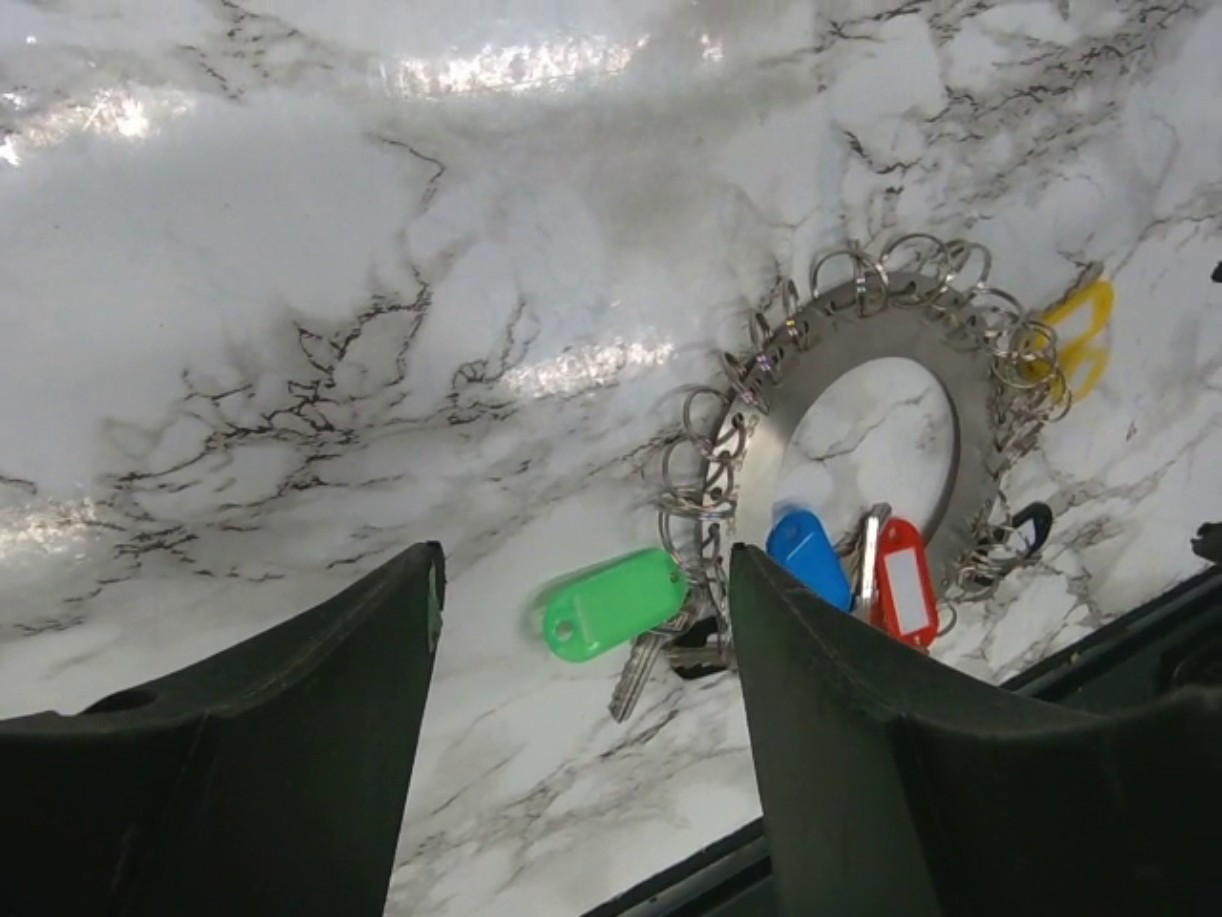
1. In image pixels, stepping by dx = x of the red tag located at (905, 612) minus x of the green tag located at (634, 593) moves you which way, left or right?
right
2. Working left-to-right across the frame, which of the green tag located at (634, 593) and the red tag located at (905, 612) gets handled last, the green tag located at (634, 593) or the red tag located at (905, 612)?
the red tag
